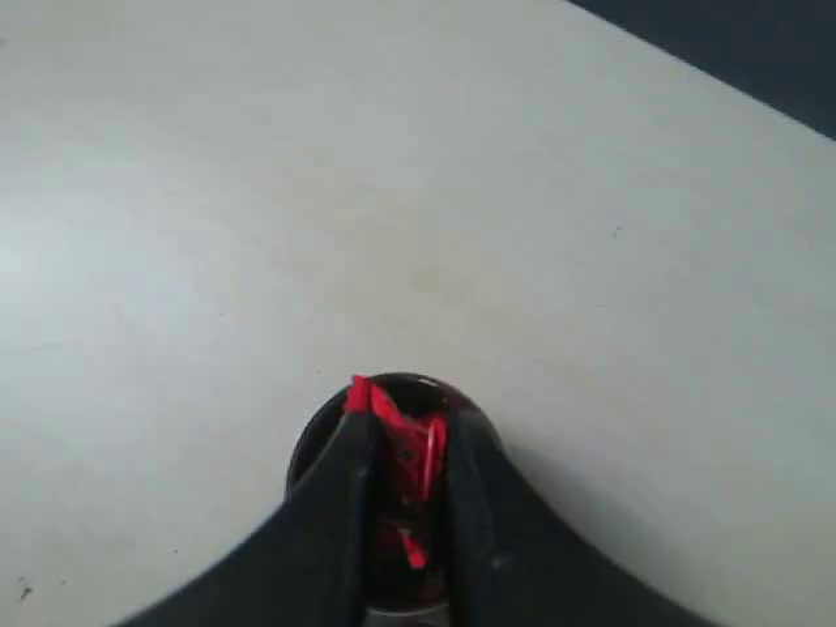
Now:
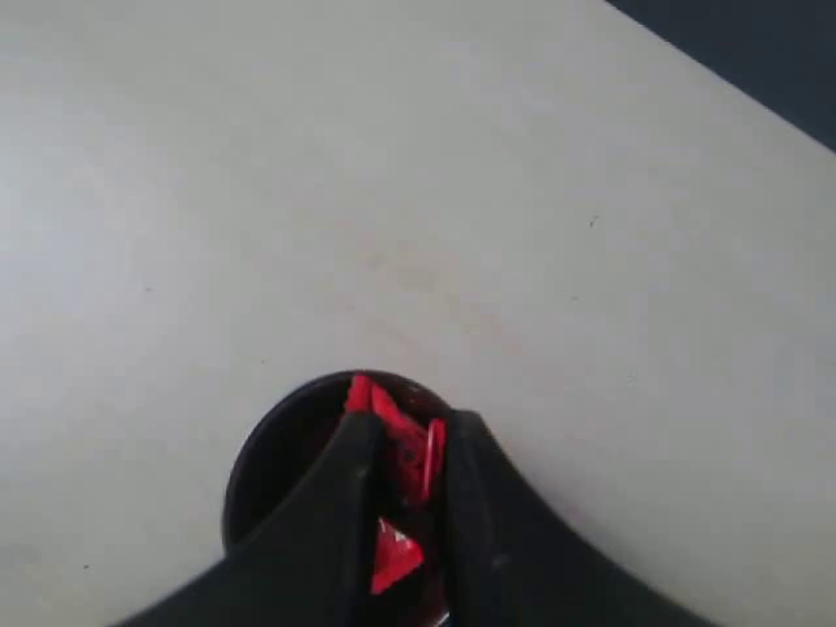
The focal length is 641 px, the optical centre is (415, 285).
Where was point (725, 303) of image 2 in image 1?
[750, 306]
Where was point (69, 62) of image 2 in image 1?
[151, 121]
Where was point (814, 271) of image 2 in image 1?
out of view
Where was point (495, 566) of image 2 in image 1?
on the gripper
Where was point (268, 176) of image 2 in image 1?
[320, 210]
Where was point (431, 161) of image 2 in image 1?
[465, 187]
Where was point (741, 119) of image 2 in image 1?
[762, 130]
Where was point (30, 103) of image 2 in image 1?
[120, 159]
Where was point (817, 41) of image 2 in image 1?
[830, 52]
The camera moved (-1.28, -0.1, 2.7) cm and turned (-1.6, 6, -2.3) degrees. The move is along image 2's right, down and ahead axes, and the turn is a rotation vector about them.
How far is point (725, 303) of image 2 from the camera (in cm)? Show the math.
In image 1: (750, 306)
Lens distortion: small
Without the rotation = (750, 306) rotated by (1.6, -6, 2.3) degrees = (668, 299)
Parallax in x = 668 - 725 = -57 px
Pixels from centre = 668 - 415 = 253 px
Depth = (focal length * move right - pixels from centre * move ahead) / parallax = (641 * (-1.28) - 253 * 2.7) / (-57) = (-820.48 - 683.1) / (-57) = -1503.58 / (-57) = 26.4 cm
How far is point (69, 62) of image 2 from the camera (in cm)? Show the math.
In image 1: (151, 121)
Lens distortion: small
Without the rotation = (151, 121) rotated by (1.6, -6, 2.3) degrees = (74, 80)
Parallax in y = 80 - 62 = 18 px
Pixels from centre = 80 - 285 = -205 px
Depth = (focal length * move down - pixels from centre * move ahead) / parallax = (641 * (-0.1) - (-205) * 2.7) / 18 = (-64.1 - (-553.5)) / 18 = 489.4 / 18 = 27.2 cm
